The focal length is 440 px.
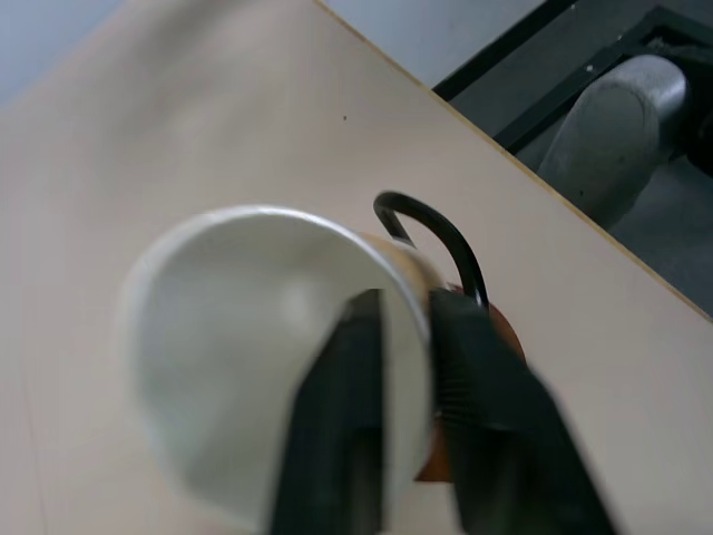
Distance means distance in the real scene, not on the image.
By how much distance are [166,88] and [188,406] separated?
40.5 centimetres

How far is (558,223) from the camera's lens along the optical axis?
248 mm

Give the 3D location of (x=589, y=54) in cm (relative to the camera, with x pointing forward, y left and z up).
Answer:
(103.8, -55.8, 51.6)

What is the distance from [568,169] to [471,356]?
38.8 centimetres

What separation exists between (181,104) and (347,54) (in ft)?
0.56

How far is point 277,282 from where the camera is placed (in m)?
0.13

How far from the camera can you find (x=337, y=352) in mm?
71

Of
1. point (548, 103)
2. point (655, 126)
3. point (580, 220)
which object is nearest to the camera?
point (580, 220)

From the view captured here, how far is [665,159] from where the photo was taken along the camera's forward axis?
0.36 meters

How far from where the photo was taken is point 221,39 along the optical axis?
414 millimetres

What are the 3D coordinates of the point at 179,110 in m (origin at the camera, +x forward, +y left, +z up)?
(0.404, 0.164, 0.147)

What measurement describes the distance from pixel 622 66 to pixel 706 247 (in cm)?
67.5

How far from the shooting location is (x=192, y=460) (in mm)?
98

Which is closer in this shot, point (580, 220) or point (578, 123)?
point (580, 220)

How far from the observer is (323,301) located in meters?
0.14

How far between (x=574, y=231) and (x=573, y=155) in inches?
7.30

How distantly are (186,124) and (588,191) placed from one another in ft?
1.21

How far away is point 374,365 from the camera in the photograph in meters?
0.07

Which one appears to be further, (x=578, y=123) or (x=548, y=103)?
(x=548, y=103)

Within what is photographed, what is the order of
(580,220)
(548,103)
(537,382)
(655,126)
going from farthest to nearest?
1. (548,103)
2. (655,126)
3. (580,220)
4. (537,382)

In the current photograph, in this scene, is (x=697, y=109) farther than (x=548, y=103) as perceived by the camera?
No

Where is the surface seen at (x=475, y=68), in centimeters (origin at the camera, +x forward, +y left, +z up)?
(112.4, -30.5, 51.8)

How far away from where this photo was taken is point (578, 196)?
404 millimetres
